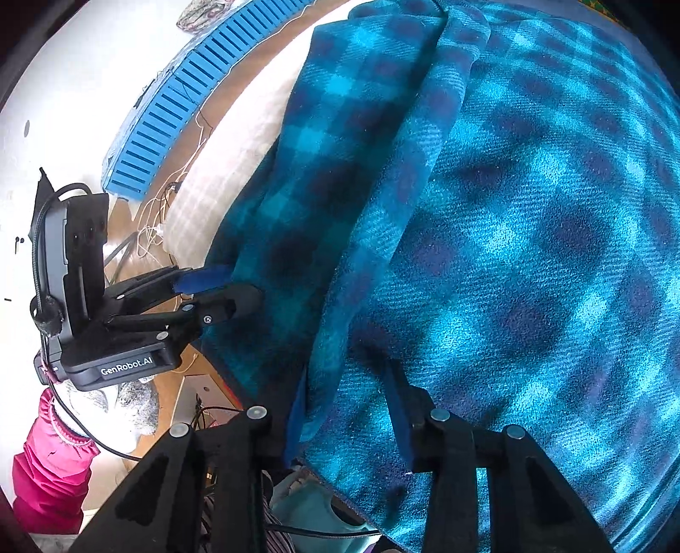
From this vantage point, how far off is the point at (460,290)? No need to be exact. The point at (460,290) lies at roughly 12 centimeters from the camera.
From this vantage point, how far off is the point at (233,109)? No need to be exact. The point at (233,109) lies at roughly 31 centimeters from the camera.
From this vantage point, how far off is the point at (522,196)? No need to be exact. The point at (522,196) lies at roughly 10 centimeters from the camera.
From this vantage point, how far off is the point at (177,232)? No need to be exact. The point at (177,232) lies at roughly 32 centimeters from the camera.
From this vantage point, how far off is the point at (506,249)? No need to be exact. The point at (506,249) lies at roughly 11 centimeters from the camera.
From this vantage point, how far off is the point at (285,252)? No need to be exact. The point at (285,252) lies at roughly 17 centimeters from the camera.
